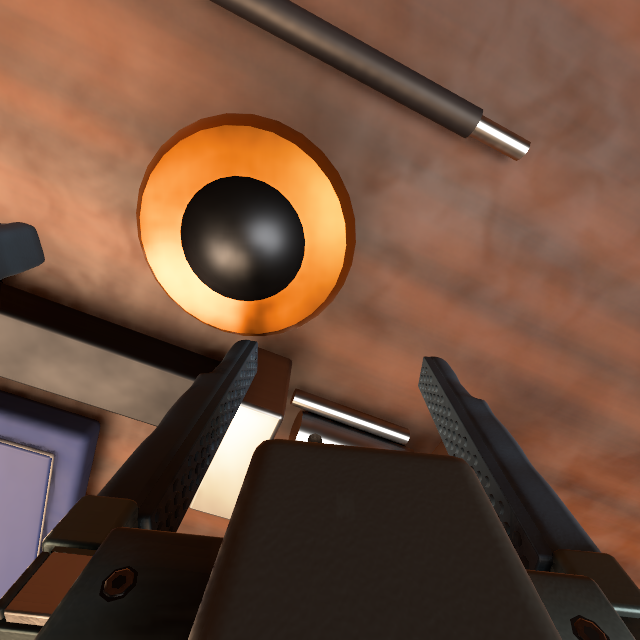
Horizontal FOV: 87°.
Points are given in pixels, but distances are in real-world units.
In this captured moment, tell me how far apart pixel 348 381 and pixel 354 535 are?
0.204 metres

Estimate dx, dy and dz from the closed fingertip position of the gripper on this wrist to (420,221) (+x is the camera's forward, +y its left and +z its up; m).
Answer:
(0.025, -0.048, 0.078)

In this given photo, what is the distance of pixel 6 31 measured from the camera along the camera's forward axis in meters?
0.157

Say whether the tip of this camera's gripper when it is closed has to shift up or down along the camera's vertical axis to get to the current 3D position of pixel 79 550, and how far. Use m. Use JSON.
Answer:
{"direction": "down", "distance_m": 0.020}

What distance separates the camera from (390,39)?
0.158 m

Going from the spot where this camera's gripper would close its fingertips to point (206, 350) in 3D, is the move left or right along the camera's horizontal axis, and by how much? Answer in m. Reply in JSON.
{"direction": "left", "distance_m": 0.086}

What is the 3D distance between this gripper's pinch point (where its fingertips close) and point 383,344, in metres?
0.067

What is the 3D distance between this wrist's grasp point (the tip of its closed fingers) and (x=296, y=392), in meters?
0.074

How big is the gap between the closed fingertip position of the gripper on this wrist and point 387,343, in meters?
0.068

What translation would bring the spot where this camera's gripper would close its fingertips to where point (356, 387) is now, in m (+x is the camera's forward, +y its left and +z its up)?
(0.072, -0.017, -0.026)

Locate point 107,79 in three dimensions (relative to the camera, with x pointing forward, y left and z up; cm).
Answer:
(16.5, 10.5, 11.9)

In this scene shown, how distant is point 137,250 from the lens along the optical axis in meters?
0.199

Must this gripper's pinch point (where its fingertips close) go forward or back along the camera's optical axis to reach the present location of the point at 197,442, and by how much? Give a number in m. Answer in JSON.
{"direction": "back", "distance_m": 0.072}

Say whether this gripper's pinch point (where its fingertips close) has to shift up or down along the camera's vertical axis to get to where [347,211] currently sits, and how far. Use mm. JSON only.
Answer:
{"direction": "up", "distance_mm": 69}

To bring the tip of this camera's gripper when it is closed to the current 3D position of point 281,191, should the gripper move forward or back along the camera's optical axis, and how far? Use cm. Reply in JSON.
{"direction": "back", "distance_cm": 3.0}

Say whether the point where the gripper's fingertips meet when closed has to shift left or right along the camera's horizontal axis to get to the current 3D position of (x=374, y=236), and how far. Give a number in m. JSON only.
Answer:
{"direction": "right", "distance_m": 0.023}

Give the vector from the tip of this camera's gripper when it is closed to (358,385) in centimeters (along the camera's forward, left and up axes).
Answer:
(7.1, -1.8, -2.5)

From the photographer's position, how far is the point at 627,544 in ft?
1.014

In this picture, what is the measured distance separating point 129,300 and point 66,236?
0.159 ft

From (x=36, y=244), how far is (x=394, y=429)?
229mm
